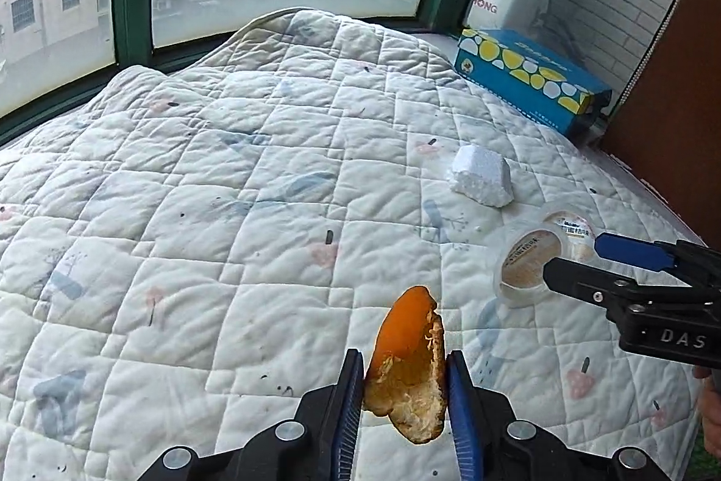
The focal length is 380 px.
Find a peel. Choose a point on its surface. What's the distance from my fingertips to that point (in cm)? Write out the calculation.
Where the fingertips would meet: at (399, 365), depth ≈ 13.1 cm
Peel: at (408, 364), depth ≈ 11.0 cm
Ahead = object depth - fingertip depth = 11.0 - 13.1 = -2.1 cm
Right of the fingertips ≈ 0.3 cm
Down from the fingertips ≈ -0.6 cm
Distance = √(ahead² + right² + down²) = √((-2.1)² + 0.3² + (-0.6)²) = 2.2 cm
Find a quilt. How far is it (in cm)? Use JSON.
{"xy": [189, 230], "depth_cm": 24.7}
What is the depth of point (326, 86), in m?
0.42
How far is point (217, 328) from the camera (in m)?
0.21
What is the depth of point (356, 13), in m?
0.60
